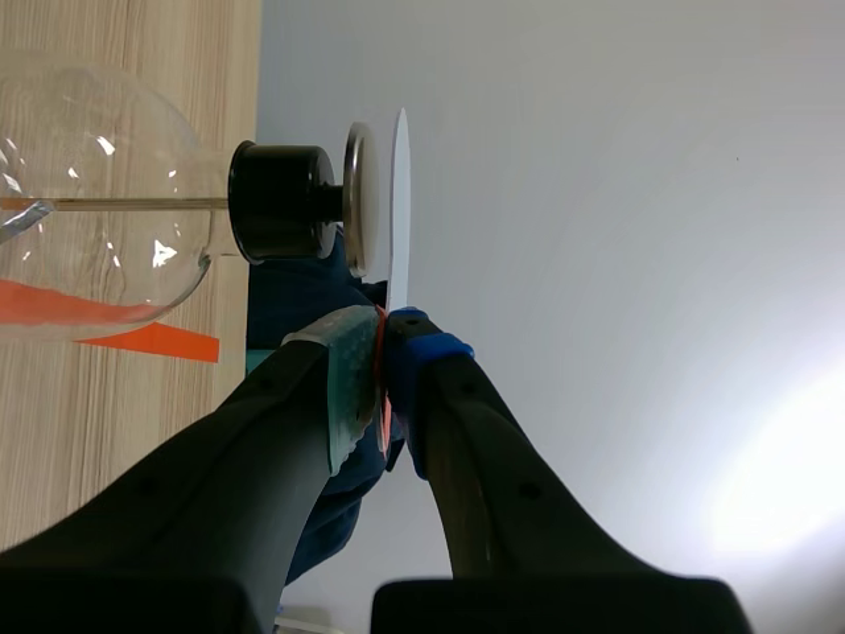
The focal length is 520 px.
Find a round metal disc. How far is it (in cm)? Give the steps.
Pixel: (359, 165)
Edges: (360, 123), (360, 276)
Apparent span = 276 - 123 = 153 px
Real span: about 4.6 cm
Distance from the camera = focal length * real span / apparent span = 520 * 4.6 / 153 = 15.6 cm
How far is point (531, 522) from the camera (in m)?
0.06
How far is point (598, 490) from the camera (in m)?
1.47
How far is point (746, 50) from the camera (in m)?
0.85
